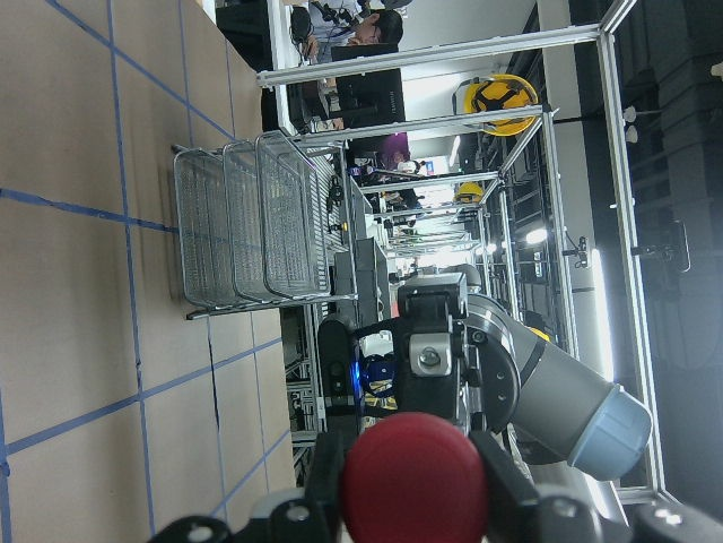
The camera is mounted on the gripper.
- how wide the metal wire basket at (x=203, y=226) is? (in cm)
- 9.0 cm.
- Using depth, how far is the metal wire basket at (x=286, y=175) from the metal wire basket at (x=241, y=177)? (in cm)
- 9.8 cm.
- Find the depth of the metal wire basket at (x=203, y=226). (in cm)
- 89.0 cm.
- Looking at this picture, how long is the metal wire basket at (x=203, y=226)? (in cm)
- 26.5 cm.
